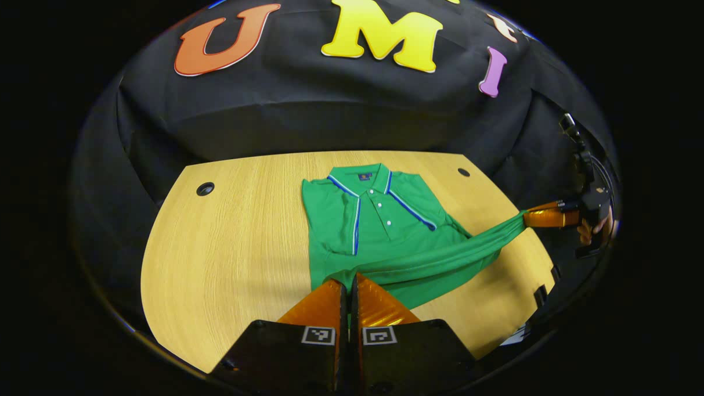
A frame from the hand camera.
**If I'm looking through this camera, how far away is the table at (238, 240) (cm)? Format: JSON**
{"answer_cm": 28.0}

**If I'm looking through this camera, how far away is the point at (329, 174) (cm)? Format: JSON**
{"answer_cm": 45.3}

**If I'm looking through this camera, how far away is the point at (470, 215) (cm)? Format: JSON**
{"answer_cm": 40.5}

**If I'm looking through this camera, how far away is the point at (376, 207) (cm)? Format: JSON**
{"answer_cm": 38.4}

**If I'm looking through this camera, how far away is the point at (483, 249) (cm)? Format: JSON**
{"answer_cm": 20.9}

